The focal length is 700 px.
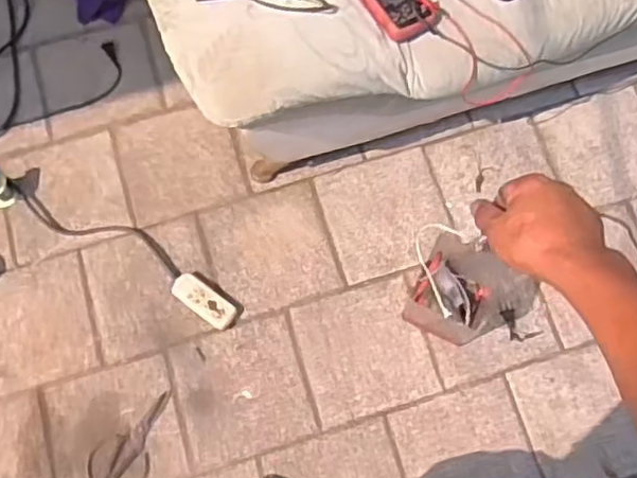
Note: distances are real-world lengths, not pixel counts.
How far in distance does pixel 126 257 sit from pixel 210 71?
1.720 ft

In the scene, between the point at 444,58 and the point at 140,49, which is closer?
the point at 444,58

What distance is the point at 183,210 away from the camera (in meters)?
1.446

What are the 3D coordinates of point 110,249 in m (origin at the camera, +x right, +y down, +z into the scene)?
(-0.418, 0.019, 1.438)

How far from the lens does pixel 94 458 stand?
4.442ft

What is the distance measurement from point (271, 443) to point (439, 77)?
74.4 centimetres

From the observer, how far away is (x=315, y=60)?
1043 millimetres

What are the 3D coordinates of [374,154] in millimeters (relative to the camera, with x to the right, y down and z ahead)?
(121, -181, 1473)

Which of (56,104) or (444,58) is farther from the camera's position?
(56,104)

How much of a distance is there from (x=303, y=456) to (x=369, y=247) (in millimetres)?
416

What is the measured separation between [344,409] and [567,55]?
0.759m

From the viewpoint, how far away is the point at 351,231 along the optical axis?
1.416 meters

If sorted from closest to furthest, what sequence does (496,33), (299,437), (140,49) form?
(496,33)
(299,437)
(140,49)

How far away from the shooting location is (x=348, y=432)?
4.417ft

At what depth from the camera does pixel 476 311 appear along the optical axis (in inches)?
54.08

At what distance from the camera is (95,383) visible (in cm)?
138.8

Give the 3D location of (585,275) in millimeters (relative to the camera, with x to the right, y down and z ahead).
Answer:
(195, 26, 505)

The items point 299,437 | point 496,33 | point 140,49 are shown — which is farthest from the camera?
point 140,49

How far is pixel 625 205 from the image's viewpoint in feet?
4.611

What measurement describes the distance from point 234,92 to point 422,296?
1.791 feet

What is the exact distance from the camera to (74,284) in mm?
1427

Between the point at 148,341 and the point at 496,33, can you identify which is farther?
the point at 148,341

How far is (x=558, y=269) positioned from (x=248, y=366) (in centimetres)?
93.0
